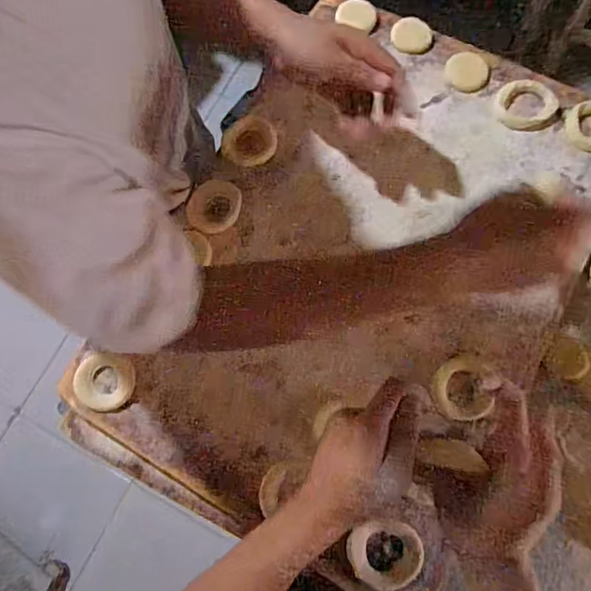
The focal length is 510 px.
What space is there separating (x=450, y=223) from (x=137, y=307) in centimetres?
36.6

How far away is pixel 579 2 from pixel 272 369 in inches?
58.22

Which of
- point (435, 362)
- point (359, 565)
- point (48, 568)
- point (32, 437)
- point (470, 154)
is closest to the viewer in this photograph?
point (359, 565)

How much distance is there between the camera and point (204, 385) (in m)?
0.543

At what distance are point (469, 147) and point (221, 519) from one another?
19.87 inches

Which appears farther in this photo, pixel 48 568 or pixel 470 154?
pixel 48 568

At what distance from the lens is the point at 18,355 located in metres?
1.590

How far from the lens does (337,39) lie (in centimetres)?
50.1

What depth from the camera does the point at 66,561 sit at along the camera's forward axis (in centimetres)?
137.6

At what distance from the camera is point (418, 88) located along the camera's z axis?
63.1 cm

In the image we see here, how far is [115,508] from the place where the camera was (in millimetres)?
1479

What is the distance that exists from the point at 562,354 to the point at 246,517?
0.369m

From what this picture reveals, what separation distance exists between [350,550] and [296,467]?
0.088m

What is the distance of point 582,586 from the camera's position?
504mm

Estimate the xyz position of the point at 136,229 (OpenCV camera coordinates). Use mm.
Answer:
(-111, -46, 350)

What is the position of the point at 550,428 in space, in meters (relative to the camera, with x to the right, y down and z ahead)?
(0.263, 0.137, 0.545)

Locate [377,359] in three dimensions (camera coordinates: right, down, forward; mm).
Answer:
(86, 68, 547)

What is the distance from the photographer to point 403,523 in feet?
1.639

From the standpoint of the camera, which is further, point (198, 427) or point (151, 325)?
point (198, 427)

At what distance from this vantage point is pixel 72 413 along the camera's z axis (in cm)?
54.6

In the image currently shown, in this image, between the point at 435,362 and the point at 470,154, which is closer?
the point at 435,362

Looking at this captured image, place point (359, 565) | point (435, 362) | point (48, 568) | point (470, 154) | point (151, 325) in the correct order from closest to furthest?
point (151, 325), point (359, 565), point (435, 362), point (470, 154), point (48, 568)

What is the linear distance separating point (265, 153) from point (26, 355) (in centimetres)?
132.5
